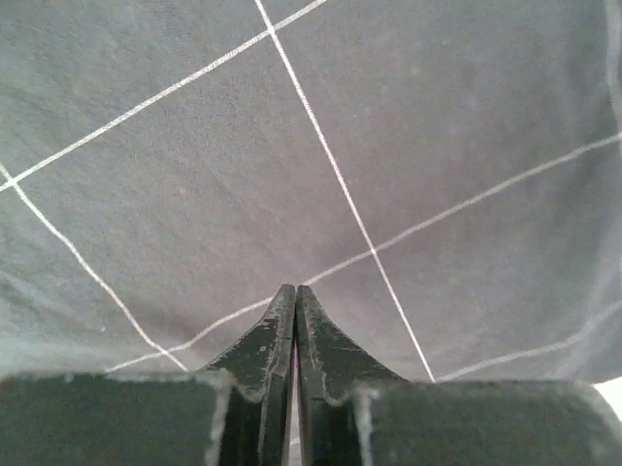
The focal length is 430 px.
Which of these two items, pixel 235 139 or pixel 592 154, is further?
pixel 592 154

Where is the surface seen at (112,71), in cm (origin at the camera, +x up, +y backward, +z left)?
(4.8, -12.8, 6.0)

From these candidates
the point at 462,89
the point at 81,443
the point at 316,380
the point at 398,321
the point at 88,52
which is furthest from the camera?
the point at 398,321

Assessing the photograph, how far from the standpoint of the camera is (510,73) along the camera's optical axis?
14.5cm

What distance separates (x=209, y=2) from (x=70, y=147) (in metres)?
0.06

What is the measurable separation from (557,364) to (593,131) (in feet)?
0.40

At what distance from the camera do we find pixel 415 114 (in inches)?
5.79

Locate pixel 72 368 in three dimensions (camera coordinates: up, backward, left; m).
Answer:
(-0.058, -0.180, 0.103)

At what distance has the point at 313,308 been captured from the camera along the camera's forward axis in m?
0.12

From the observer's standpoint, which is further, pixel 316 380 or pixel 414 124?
pixel 414 124

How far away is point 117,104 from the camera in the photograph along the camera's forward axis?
0.13 meters

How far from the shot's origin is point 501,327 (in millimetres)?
201

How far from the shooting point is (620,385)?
23.5cm

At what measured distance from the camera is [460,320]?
0.20 meters

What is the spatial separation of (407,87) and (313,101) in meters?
0.03

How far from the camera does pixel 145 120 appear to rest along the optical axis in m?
0.14

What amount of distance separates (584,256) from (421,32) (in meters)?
0.12

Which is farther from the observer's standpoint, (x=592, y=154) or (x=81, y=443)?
(x=592, y=154)

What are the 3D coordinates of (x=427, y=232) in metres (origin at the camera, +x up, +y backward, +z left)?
(0.000, -0.170, -0.045)

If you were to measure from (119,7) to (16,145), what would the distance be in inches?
2.17

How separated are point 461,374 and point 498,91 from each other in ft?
0.44

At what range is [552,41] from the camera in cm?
14.2

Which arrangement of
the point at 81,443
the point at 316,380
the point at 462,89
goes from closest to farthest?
the point at 81,443 < the point at 316,380 < the point at 462,89
